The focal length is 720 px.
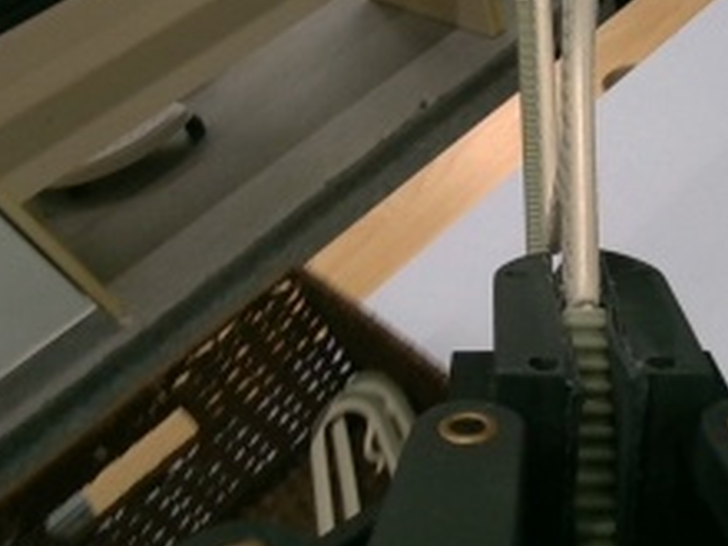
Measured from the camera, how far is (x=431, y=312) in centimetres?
49.8

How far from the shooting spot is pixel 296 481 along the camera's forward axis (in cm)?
44.4

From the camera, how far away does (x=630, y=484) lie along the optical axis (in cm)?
7.8

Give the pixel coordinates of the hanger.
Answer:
(577, 87)

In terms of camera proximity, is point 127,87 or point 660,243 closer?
point 660,243

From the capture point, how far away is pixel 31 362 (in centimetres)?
152.0

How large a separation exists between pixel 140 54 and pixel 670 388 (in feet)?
4.837

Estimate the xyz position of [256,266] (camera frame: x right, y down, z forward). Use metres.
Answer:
(-0.214, -0.014, 1.575)

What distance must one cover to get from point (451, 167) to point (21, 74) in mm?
976

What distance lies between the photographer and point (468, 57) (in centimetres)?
182.8

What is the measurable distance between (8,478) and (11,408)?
14.7cm

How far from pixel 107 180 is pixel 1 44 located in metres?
0.747

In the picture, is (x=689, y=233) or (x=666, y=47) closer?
(x=689, y=233)

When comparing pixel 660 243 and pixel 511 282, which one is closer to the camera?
pixel 511 282

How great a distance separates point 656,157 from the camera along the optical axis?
51.8 cm

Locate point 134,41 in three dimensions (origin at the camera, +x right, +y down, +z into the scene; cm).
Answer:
(-40.6, -42.1, 140.2)

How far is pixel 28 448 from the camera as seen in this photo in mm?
1462

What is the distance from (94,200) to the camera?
1.974 m
